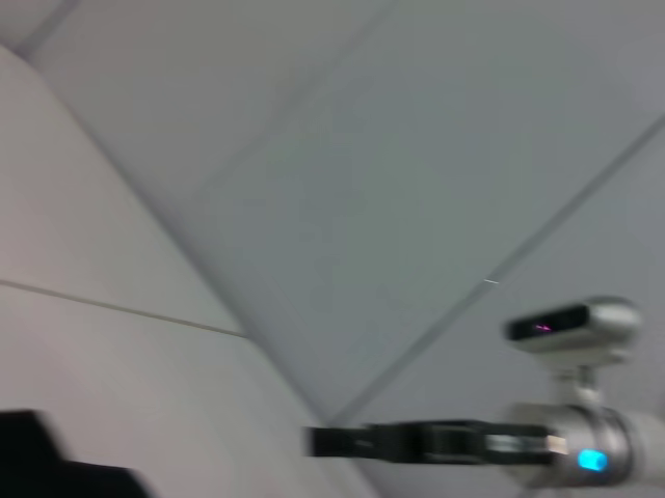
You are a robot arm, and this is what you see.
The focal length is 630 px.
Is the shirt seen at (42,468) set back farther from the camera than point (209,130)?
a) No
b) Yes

a

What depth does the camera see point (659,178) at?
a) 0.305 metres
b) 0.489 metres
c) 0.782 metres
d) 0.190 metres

c

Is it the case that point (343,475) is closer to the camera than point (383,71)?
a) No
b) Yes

b

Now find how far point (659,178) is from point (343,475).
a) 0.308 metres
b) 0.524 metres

b

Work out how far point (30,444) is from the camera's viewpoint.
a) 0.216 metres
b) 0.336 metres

b

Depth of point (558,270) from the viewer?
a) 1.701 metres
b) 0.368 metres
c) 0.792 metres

c

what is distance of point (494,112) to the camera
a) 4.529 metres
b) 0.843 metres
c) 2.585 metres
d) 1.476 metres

b

